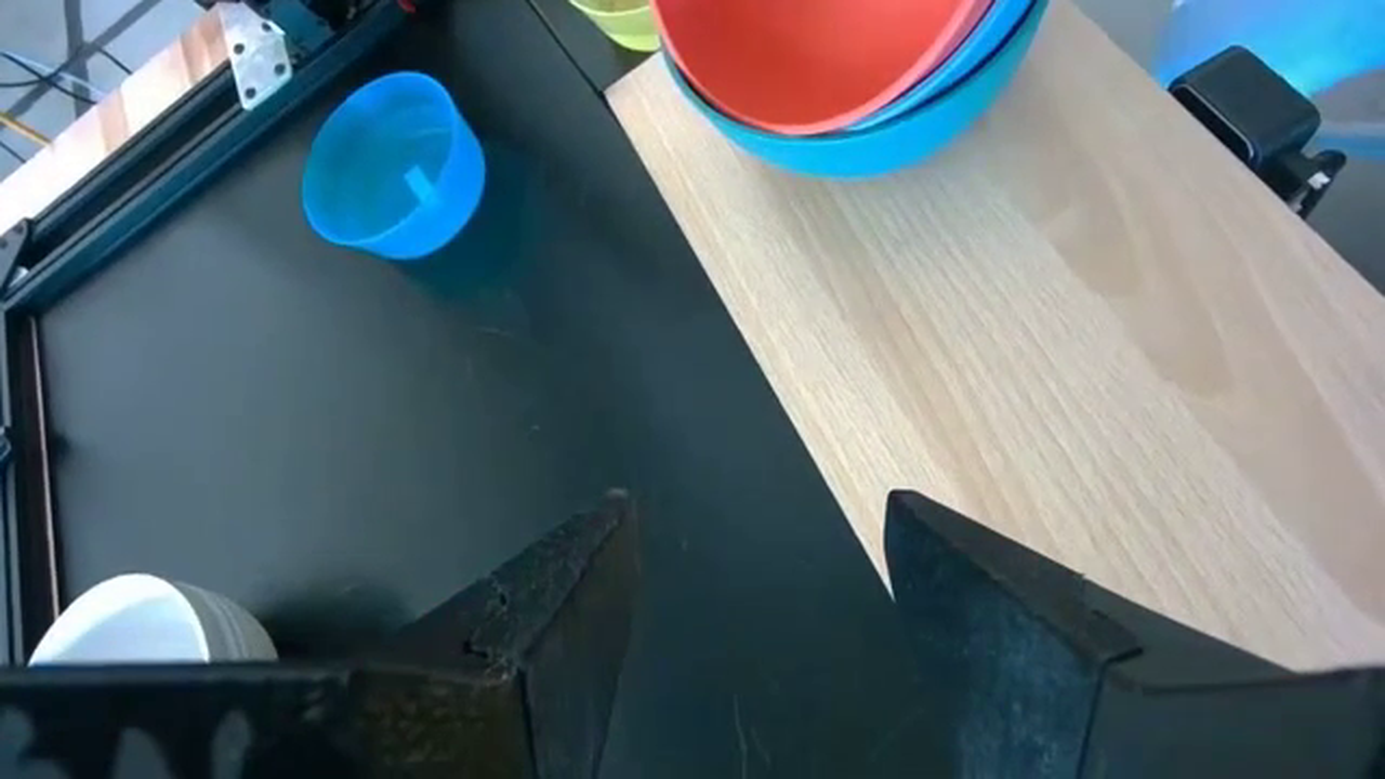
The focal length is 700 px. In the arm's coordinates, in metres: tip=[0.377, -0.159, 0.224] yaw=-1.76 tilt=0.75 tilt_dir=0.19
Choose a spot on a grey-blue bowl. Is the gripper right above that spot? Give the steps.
Grey-blue bowl: at (909, 120)
Where the gripper would land: (891, 599)
Offset right in the image ~ 0.032 m
Offset up in the image ~ 0.159 m
Image right, in the arm's axes = (cos(yaw), sin(yaw)) = (cos(-1.76), sin(-1.76)) = (-0.188, -0.982)
Image up, in the arm's axes = (-sin(yaw), cos(yaw)) = (0.982, -0.188)
Move = offset right * image right + offset up * image up = 0.032 * (-0.188, -0.982) + 0.159 * (0.982, -0.188) = (0.150, -0.061) m
New position = tip + move = (0.377, -0.159) + (0.150, -0.061) = (0.527, -0.220) m
Length of the move = sqrt(0.150**2 + (-0.061)**2) = 0.162 m
Lined up (within 0.02 m)? 0.162 >= 0.02, so no
